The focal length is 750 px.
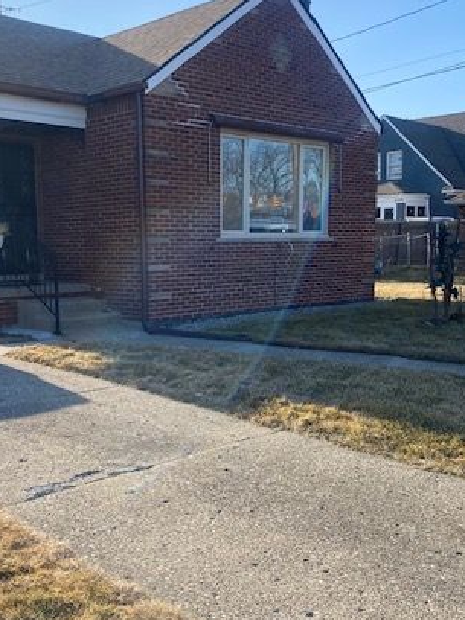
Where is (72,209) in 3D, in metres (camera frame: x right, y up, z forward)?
(-2.54, 1.60, 11.72)

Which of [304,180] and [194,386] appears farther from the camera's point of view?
[304,180]

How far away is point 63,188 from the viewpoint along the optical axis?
11864 millimetres

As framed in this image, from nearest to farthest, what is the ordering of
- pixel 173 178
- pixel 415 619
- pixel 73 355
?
pixel 415 619
pixel 73 355
pixel 173 178

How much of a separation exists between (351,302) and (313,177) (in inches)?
98.8

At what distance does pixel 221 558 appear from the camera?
3.42 meters

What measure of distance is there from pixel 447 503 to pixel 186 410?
253 centimetres

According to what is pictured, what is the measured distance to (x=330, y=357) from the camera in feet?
27.2

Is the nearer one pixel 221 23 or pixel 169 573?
pixel 169 573

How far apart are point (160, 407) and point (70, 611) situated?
3418mm

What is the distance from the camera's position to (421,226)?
28.6 metres

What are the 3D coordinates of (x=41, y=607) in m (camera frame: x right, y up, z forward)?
(-0.74, -1.16, 2.86)

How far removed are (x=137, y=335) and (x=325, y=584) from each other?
707 centimetres

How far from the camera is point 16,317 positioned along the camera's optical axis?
10683mm

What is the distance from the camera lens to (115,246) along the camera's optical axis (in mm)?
10942

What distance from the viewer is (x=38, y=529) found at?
12.0 ft

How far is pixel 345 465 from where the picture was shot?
4775 millimetres

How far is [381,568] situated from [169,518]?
112 centimetres

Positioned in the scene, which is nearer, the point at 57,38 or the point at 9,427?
the point at 9,427

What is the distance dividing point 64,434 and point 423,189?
118 feet

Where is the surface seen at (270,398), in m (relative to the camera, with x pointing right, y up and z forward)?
(0.32, -0.75, 6.36)

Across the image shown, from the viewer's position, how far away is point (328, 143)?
13215 millimetres

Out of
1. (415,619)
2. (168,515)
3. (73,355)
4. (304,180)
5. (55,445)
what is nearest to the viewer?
(415,619)
